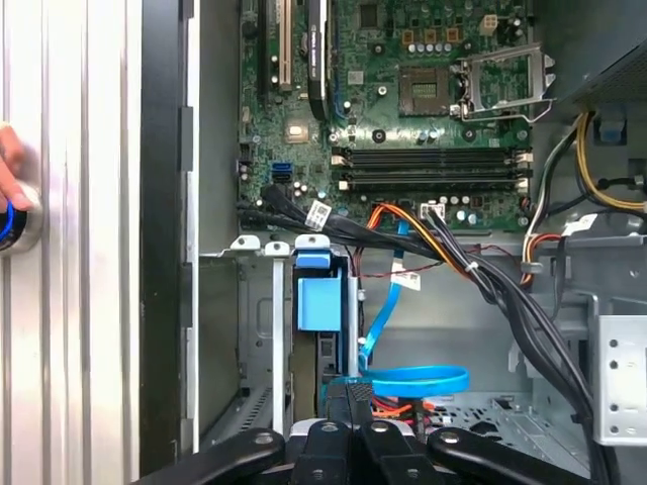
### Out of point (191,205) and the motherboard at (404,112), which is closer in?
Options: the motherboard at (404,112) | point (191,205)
point (191,205)

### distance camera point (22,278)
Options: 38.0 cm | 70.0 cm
38.0 cm

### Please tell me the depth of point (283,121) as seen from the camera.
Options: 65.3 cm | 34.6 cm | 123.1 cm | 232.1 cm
34.6 cm

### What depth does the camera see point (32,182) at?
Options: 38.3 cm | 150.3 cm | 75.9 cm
38.3 cm

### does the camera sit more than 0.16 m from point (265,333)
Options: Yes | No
Yes

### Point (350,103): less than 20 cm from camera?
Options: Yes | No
No

